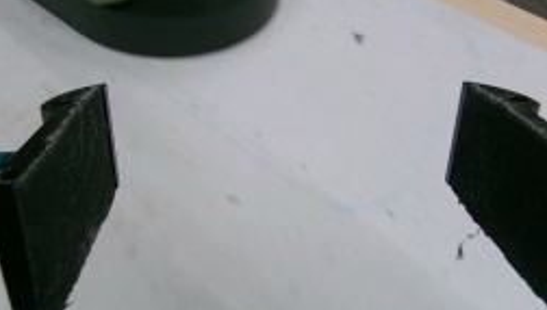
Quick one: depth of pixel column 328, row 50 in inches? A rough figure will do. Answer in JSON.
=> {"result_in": 12}
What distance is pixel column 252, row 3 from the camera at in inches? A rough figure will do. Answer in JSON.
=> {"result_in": 11}
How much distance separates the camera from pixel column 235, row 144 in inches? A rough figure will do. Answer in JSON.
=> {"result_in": 10}
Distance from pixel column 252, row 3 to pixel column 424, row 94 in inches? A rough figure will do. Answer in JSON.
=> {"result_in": 5}
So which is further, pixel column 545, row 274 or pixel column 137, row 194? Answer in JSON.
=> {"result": "pixel column 137, row 194"}
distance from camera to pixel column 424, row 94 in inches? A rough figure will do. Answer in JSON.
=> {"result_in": 11}
